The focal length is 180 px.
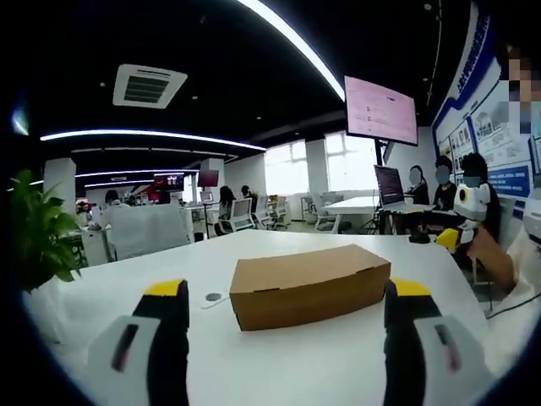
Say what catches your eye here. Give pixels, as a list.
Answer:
- white table [321,371]

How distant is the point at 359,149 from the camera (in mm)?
4557

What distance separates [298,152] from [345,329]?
5643mm

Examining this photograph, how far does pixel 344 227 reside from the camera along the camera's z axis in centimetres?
265.5

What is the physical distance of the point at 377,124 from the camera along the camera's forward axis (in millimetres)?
838

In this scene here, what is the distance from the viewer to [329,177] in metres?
5.104

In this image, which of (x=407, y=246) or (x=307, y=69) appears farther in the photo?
(x=307, y=69)

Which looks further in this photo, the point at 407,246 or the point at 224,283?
the point at 407,246

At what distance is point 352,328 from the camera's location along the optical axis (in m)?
0.241

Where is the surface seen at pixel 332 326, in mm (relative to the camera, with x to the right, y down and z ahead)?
(89, 217, 259)

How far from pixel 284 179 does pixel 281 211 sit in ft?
4.512

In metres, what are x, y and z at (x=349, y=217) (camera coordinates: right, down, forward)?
(1.137, 0.209, 2.899)

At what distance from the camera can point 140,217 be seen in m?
0.738

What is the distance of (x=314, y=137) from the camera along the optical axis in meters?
5.185

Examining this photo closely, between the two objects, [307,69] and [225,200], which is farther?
[225,200]

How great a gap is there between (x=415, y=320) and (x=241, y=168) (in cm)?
673.2

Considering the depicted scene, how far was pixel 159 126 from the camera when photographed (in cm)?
277.2

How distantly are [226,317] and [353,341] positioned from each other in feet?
0.806
